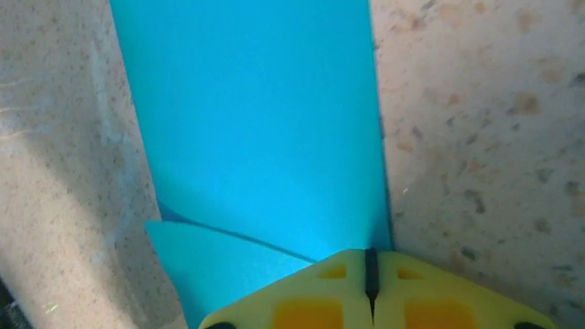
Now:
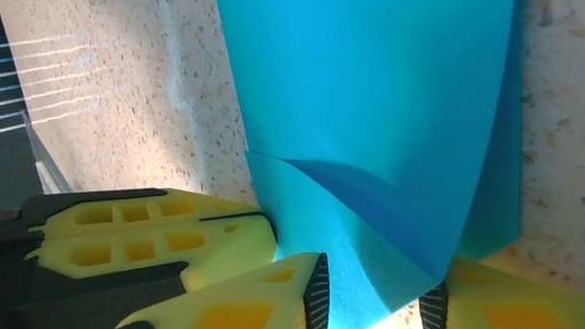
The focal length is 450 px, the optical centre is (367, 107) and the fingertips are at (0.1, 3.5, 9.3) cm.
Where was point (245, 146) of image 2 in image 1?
[155, 207]
